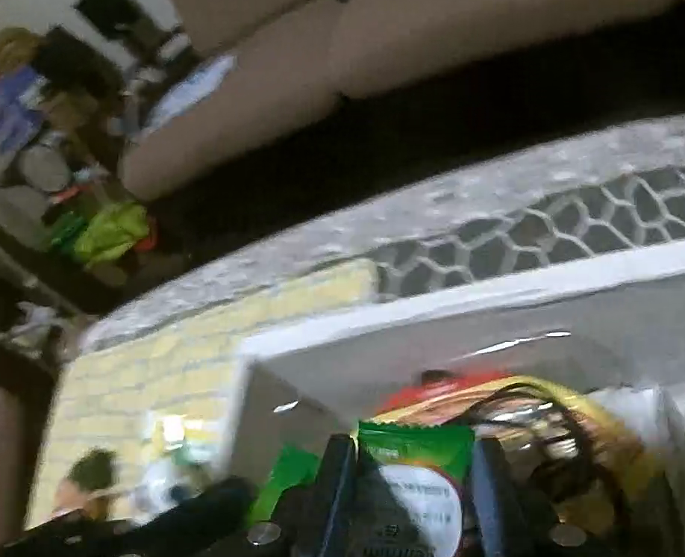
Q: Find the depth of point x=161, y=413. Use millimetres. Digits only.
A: 368
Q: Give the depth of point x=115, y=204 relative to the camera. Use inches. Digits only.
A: 47.9
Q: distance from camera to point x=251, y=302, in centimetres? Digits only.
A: 40.8
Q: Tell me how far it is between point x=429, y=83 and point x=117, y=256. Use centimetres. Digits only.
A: 110.2
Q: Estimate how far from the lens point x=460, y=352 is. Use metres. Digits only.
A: 0.180
